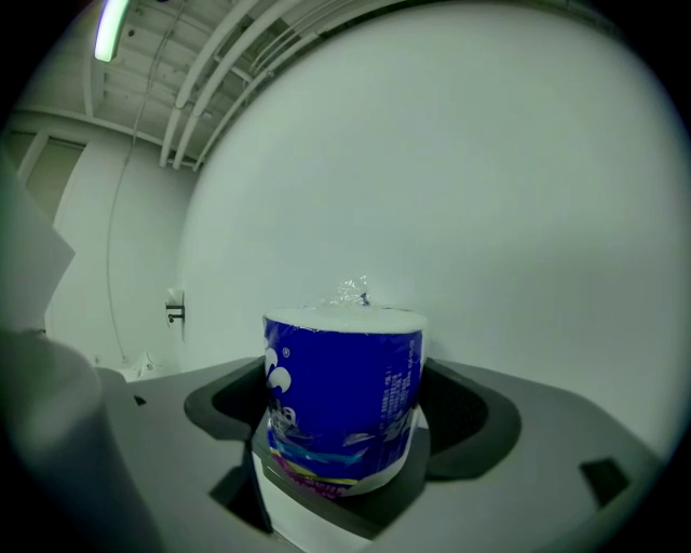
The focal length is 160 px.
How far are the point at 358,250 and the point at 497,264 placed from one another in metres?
0.120

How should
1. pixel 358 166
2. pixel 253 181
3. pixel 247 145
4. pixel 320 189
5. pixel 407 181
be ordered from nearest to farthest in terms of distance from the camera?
pixel 407 181, pixel 358 166, pixel 320 189, pixel 253 181, pixel 247 145

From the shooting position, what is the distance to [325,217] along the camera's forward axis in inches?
7.45

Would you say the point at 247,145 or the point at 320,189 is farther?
the point at 247,145

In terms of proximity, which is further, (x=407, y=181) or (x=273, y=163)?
(x=273, y=163)

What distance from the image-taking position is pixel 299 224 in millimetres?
213

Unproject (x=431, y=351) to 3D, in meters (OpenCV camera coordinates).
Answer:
(0.068, 0.059, 0.115)

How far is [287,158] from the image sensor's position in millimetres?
260

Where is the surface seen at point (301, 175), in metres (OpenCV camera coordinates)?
(-0.069, -0.160, 0.227)

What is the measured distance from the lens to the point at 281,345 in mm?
64

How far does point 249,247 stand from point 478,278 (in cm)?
33.9

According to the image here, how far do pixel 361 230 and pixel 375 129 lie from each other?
146 millimetres

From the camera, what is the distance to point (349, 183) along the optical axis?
0.177m

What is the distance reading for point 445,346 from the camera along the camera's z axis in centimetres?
11.0

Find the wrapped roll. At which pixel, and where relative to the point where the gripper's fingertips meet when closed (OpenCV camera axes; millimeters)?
(343, 406), offset (6, -4, -54)

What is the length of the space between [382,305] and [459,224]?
95 millimetres

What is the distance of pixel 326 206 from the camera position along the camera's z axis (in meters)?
0.191

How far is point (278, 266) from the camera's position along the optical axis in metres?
0.229
